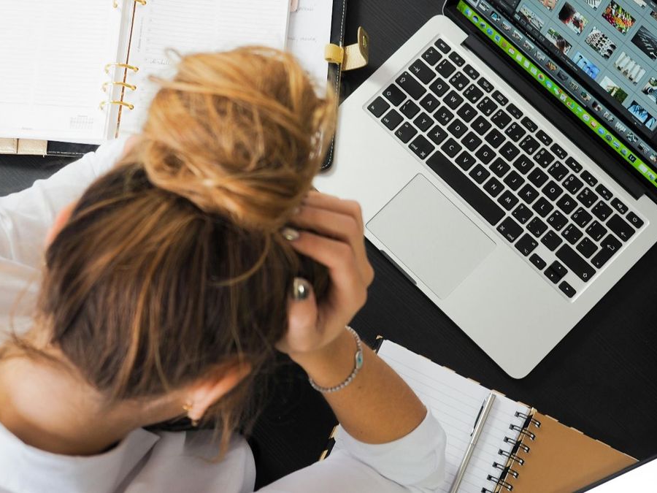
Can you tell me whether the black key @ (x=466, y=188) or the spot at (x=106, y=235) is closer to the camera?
The spot at (x=106, y=235)
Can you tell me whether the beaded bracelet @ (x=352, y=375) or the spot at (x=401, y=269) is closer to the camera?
The beaded bracelet @ (x=352, y=375)
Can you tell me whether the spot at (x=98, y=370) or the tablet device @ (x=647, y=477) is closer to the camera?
The spot at (x=98, y=370)
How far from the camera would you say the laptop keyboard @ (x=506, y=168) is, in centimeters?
81.0 cm
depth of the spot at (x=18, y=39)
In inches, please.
31.1 in
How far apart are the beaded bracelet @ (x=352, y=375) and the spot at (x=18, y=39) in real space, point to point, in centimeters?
46.9 cm
